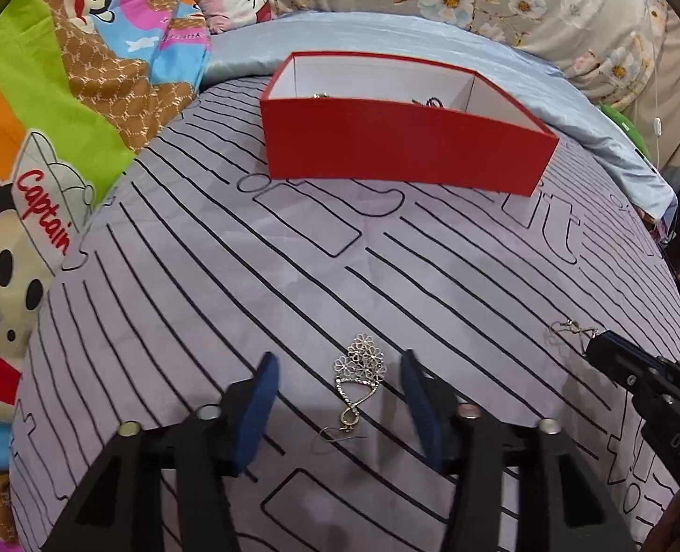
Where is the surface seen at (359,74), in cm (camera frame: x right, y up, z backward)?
(2.4, 23.9, -27.9)

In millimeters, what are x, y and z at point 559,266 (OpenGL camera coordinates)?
(166, 8, -172)

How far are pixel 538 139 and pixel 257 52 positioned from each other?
0.433 meters

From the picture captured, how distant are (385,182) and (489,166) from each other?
0.085 m

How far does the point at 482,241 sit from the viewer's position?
0.588 ft

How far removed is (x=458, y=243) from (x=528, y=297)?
6.0 centimetres

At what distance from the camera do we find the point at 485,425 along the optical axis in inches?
2.59

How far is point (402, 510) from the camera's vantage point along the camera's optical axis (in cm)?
9.1

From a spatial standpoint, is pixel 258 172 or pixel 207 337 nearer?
pixel 207 337

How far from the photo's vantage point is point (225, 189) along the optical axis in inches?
7.65

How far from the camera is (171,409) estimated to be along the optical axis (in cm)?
11.0

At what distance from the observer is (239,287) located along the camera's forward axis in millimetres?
151

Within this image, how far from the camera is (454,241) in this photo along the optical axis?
178 mm

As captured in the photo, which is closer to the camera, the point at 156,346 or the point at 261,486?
the point at 261,486

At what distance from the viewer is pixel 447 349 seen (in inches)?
5.39

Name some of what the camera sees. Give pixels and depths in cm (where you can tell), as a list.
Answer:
- colourful monkey-print blanket (33,211)
- red box (402,151): 18.4 cm
- silver flower earring (360,375): 12.8 cm

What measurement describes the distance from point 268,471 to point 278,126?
7.62 inches

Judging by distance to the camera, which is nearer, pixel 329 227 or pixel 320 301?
pixel 320 301
